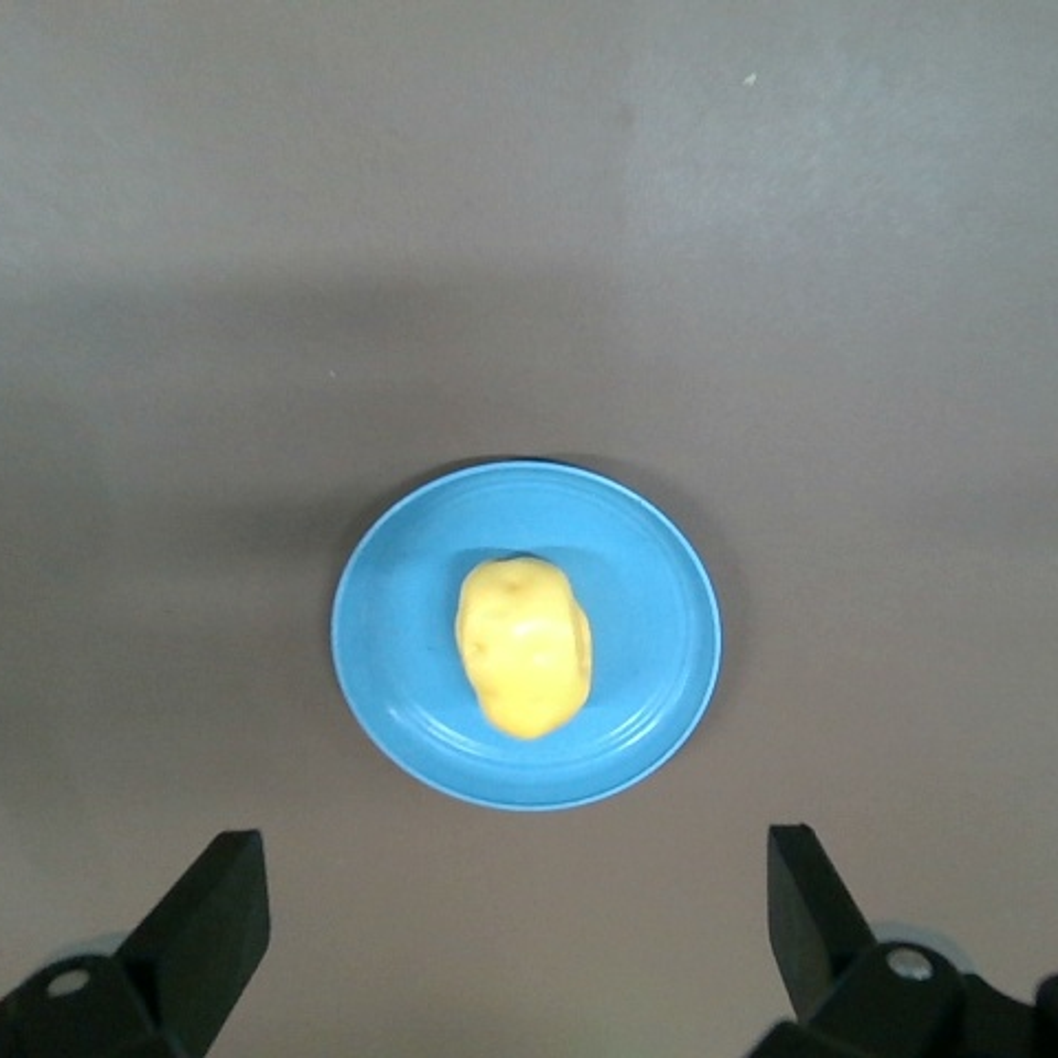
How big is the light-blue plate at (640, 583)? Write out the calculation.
Physical span ≈ 19.1 cm
Opposite edges: (396, 505), (656, 766)
Apparent span = √((656 - 396)² + (766 - 505)²) = 368 px
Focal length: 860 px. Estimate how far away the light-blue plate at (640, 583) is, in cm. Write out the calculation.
Depth = focal length × physical span / apparent span = 860 × 19.1 / 368 = 44.6 cm
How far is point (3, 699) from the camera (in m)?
0.472
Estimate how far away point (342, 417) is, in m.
0.416
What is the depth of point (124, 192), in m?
0.383
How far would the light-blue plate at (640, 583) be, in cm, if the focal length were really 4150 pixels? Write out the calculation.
Depth = focal length × physical span / apparent span = 4150 × 19.1 / 368 = 215.4 cm
